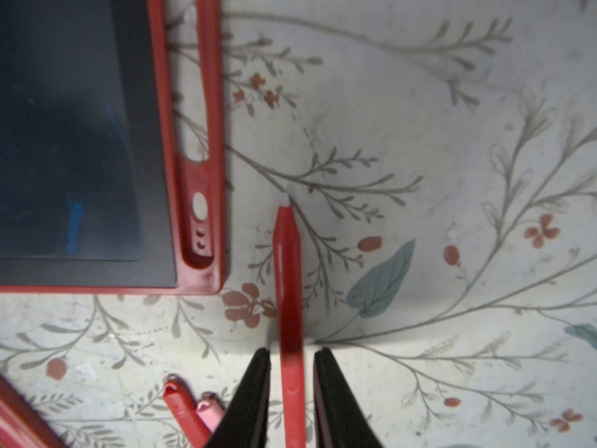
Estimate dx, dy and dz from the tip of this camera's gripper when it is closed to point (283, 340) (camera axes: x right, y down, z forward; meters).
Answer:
(-0.006, -0.009, -0.003)

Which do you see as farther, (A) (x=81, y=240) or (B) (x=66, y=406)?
(B) (x=66, y=406)

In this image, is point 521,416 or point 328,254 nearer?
point 328,254

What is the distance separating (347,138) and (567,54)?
6.7cm

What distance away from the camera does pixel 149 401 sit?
0.106 metres

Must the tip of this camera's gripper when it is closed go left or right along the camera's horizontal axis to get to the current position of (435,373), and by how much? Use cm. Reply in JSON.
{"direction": "right", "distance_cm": 6.0}

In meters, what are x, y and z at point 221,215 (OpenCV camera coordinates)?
(-0.025, -0.003, 0.080)

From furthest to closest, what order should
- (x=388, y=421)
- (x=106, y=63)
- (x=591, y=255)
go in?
(x=388, y=421) → (x=591, y=255) → (x=106, y=63)

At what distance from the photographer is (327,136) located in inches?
2.98

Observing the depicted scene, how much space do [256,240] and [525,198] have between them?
9.3 centimetres

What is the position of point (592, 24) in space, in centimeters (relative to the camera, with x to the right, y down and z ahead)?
(8.3, -5.2, 7.0)

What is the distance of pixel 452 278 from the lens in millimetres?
95

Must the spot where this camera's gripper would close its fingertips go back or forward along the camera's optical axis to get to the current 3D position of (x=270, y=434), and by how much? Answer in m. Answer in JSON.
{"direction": "forward", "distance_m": 0.020}

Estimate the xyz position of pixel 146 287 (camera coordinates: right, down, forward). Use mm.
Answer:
(-52, 20, 85)

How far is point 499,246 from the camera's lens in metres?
0.091

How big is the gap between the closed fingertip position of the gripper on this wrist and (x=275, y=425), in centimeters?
4.1

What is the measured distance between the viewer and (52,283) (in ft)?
0.273

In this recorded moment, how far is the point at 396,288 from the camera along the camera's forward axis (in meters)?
0.095

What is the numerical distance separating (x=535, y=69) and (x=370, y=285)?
0.079 m

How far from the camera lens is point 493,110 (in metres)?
0.076

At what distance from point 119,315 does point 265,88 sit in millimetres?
90

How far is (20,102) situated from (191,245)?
57mm

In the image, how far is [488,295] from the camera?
0.098m

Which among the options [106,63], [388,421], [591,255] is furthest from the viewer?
[388,421]

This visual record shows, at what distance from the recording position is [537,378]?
0.114m

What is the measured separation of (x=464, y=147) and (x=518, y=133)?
0.056 ft

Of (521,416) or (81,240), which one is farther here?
(521,416)
